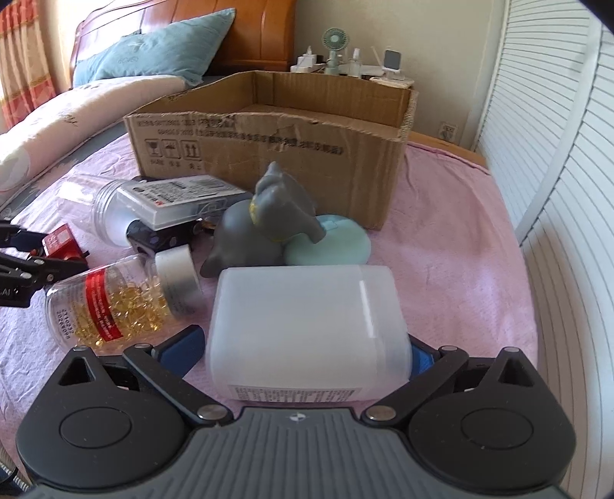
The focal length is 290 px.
As the crow flies, the spot at pixel (111, 75) to the white translucent plastic container at (307, 326) is 1405mm.
The range from the camera to the white translucent plastic container at (307, 326) is 107mm.
In this photo, of the spot at pixel (479, 236) and the spot at pixel (439, 135), the more distant one is the spot at pixel (439, 135).
Seen from the camera, the spot at pixel (111, 75) lies further off than the spot at pixel (260, 173) by about 648mm.
